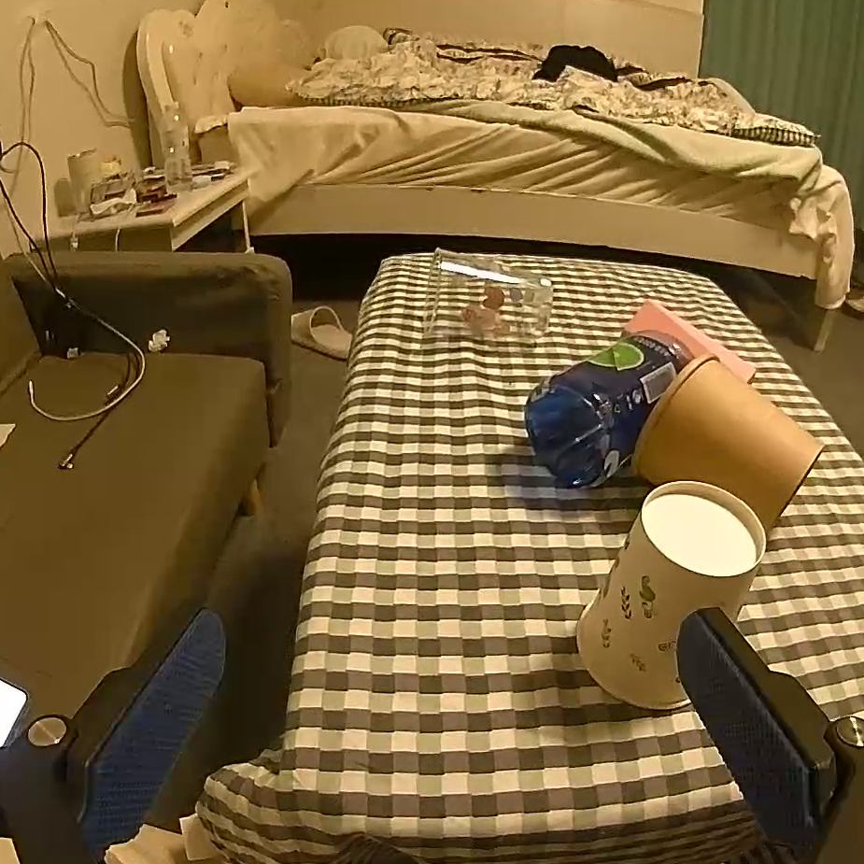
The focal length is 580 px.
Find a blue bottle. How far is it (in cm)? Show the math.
Pixel: (587, 415)
Edge pixels: (553, 375), (642, 427)
Apparent span = sqrt((642 - 553)^2 + (427 - 375)^2) = 103 px
True span ≈ 5.8 cm
Depth = focal length * true span / apparent span = 580 * 5.8 / 103 = 32.7 cm
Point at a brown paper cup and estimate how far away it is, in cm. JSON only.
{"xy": [712, 428], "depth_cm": 28.2}
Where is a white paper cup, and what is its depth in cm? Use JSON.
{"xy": [696, 542], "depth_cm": 20.1}
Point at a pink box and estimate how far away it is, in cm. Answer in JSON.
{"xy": [649, 318], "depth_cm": 39.3}
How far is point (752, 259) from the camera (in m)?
1.466
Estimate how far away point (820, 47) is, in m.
2.121
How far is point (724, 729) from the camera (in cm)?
8.5
